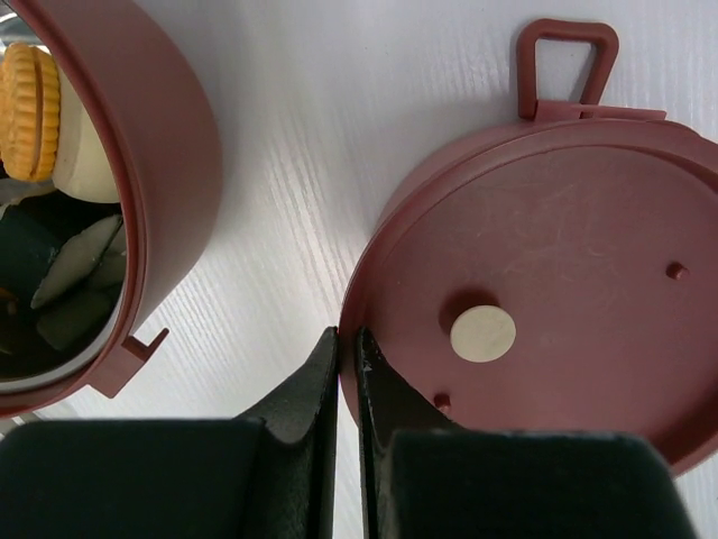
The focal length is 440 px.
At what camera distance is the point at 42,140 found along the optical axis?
0.15 meters

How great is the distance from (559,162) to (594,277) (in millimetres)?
44

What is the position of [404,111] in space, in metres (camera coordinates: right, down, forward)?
(0.019, -0.069, 0.188)

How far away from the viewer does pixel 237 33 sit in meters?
0.18

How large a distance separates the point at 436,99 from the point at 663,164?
0.295 ft

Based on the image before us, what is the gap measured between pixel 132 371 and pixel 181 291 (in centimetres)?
9.7

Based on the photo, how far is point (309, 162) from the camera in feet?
0.65

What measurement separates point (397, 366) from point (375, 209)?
0.08m

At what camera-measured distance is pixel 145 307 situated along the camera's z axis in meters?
0.13

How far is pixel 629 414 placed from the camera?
172 mm

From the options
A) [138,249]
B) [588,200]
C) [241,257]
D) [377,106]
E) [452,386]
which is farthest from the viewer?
[241,257]

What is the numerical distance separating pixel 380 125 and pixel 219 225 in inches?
3.48

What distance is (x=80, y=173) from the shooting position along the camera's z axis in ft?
0.48

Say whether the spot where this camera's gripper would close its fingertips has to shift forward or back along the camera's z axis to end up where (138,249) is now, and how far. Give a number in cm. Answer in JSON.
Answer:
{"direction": "back", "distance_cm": 3.5}

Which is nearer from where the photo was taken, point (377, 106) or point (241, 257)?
point (377, 106)

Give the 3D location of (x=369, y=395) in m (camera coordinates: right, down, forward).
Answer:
(0.002, 0.025, 0.089)

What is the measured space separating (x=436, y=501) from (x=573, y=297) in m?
0.14

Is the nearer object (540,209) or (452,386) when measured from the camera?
(540,209)

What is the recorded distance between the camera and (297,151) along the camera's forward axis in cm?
19.5

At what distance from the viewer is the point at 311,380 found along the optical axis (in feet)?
0.32

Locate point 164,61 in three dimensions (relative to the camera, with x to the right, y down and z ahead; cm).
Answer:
(-6.5, -7.1, 14.5)

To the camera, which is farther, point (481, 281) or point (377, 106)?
point (377, 106)

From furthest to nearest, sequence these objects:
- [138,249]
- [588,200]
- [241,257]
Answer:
[241,257] → [588,200] → [138,249]

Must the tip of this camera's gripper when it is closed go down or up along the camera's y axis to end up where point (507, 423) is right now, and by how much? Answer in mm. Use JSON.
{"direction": "down", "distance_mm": 40}

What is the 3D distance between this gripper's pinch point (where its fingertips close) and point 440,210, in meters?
0.05

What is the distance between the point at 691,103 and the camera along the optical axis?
0.600 feet

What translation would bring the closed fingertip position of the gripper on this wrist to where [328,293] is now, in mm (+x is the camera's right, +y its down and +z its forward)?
(-12, -10, 73)
